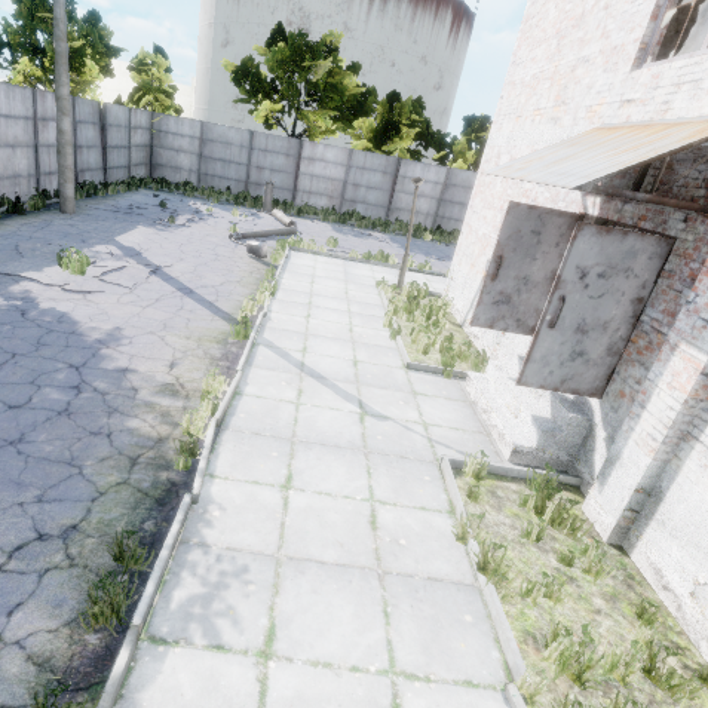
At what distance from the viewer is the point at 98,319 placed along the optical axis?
854 centimetres

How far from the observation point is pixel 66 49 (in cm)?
1396

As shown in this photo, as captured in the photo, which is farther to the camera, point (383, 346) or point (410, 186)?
point (410, 186)

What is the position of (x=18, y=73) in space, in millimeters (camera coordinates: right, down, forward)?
(-16956, -14154, 22557)

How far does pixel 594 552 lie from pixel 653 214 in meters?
4.21

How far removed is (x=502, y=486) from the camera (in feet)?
21.3

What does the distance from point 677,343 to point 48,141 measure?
20155 millimetres

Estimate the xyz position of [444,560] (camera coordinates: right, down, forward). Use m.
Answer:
(0.91, 2.14, 5.03)

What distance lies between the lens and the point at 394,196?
28879 mm

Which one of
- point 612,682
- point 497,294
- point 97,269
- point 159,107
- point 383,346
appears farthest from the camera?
point 159,107

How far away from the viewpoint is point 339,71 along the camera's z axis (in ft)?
88.8

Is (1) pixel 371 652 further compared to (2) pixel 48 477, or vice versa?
(2) pixel 48 477

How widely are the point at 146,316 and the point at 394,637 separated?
744cm

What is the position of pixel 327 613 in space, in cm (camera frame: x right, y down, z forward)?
(-25, 226, 413)

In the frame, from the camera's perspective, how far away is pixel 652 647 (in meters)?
4.23

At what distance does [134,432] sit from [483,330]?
316 inches

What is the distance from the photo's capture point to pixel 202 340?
28.4 ft

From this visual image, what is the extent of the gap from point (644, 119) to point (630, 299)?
267 centimetres

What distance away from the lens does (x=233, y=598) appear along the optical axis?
4.04 m

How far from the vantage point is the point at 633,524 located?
5.79 metres

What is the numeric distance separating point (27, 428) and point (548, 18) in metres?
12.6

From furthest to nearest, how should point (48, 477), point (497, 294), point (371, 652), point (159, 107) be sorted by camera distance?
point (159, 107) > point (497, 294) > point (48, 477) > point (371, 652)

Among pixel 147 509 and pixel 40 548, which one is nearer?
pixel 40 548
